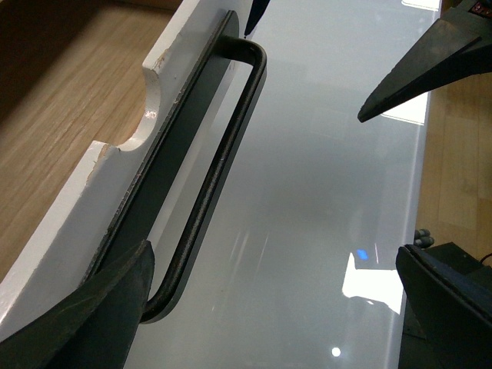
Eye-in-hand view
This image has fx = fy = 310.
How far should the end effector advance along its axis to be level with the handle at pixel (x=224, y=154)?
[A] 10.2 inches [B] 1.0 inches [C] 2.2 inches [D] 4.8 inches
C
To grab the handle at pixel (x=224, y=154), do I steer left or right?
[A] left [B] right
A
To line the tool tip up with the handle at pixel (x=224, y=154), do you move up or down in the image?
[A] down [B] up
B
